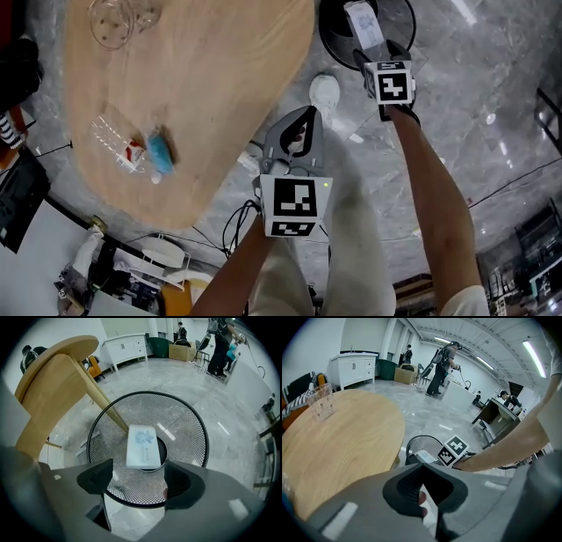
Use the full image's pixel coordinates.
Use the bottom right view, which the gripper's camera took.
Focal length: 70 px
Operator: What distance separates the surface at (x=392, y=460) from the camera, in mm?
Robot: 117 millimetres
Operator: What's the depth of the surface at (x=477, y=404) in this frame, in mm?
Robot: 3642 millimetres
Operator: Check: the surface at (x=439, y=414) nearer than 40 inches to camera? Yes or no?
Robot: No
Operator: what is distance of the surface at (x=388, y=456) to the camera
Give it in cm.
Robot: 11.8 centimetres
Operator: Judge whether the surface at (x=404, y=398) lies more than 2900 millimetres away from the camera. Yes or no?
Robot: No
